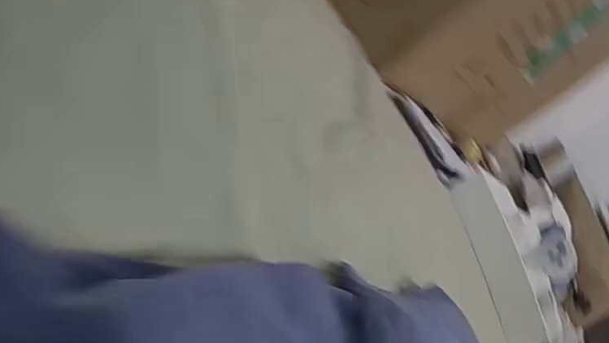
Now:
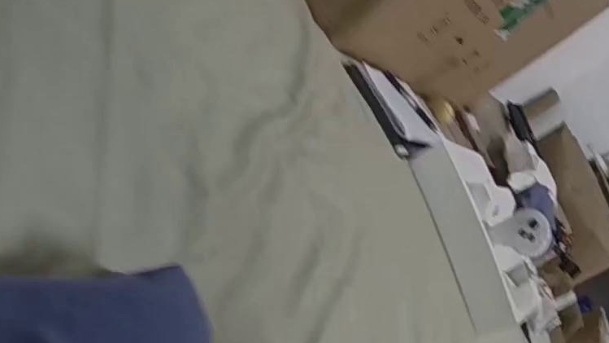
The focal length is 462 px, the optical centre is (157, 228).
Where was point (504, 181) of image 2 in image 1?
[527, 216]
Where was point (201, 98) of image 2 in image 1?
[291, 103]
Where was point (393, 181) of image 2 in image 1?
[443, 202]
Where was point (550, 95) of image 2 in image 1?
[557, 146]
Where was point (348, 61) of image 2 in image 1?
[392, 93]
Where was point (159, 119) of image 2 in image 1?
[264, 113]
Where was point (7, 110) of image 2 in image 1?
[142, 80]
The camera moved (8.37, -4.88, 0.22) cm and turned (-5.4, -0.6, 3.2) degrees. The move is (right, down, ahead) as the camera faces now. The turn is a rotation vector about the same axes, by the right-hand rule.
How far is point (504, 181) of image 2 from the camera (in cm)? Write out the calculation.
Match in image 1: (527, 216)
Lens distortion: too large to triangulate
Depth ≈ 82.8 cm
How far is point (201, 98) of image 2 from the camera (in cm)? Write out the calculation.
Match in image 1: (291, 103)
Lens distortion: too large to triangulate
Depth ≈ 39.5 cm
